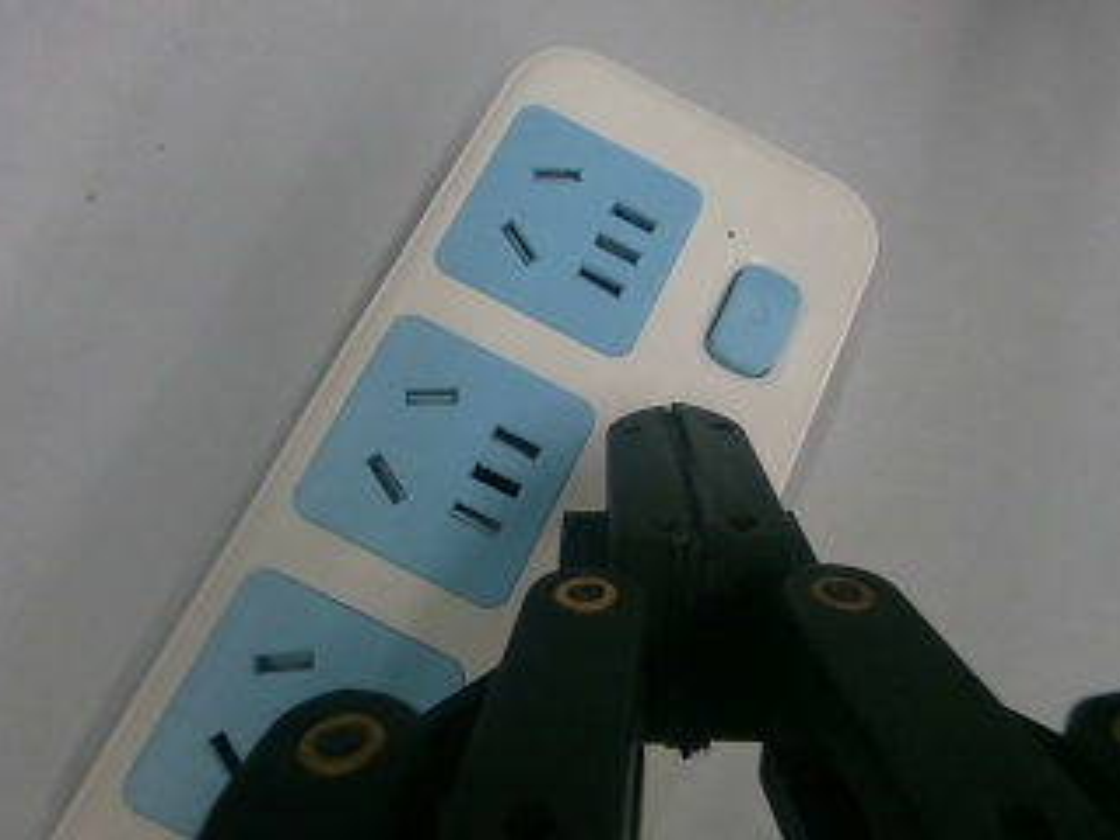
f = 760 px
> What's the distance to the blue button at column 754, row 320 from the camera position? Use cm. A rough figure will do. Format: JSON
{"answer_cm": 12}
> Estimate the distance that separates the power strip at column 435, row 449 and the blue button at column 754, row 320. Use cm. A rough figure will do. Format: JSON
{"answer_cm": 5}
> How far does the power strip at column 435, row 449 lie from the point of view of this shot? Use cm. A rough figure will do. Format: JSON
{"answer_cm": 11}
